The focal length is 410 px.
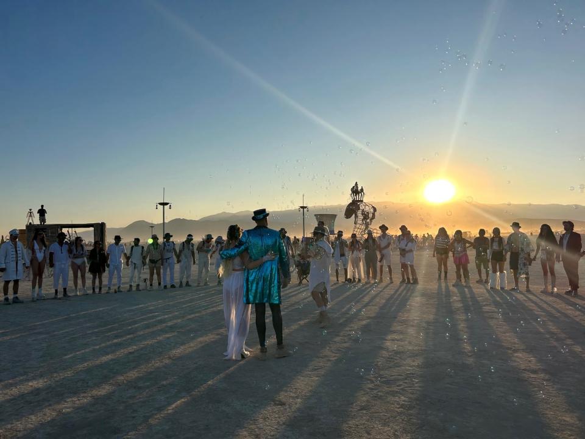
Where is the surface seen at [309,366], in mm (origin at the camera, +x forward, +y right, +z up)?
(5152, 212, -1864)

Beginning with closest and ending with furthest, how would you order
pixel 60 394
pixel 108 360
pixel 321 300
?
pixel 60 394, pixel 108 360, pixel 321 300

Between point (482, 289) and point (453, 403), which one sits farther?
point (482, 289)

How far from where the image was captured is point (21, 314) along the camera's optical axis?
937 centimetres

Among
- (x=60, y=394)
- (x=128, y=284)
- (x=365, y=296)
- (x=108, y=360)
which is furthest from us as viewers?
(x=128, y=284)

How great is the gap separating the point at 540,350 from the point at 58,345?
23.7 ft

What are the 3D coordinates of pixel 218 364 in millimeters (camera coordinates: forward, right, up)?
(5285, -962, -1888)

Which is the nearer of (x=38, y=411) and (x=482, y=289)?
(x=38, y=411)

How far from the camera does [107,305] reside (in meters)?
10.6

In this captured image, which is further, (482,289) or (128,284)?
(128,284)

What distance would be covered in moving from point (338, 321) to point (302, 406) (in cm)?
422

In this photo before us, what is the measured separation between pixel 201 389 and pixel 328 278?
409 cm

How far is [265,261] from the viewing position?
558 cm

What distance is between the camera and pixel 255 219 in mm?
5676

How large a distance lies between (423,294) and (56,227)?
2129cm

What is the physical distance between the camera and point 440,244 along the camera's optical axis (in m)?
14.7

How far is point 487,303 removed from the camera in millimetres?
9797

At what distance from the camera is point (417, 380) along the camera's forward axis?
4547 millimetres

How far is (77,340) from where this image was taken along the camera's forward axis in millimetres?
6773

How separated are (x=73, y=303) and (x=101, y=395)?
25.7 feet

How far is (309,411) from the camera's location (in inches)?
148

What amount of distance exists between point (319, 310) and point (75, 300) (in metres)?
7.57

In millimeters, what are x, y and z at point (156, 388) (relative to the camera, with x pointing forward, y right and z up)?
(4441, -1487, -1846)
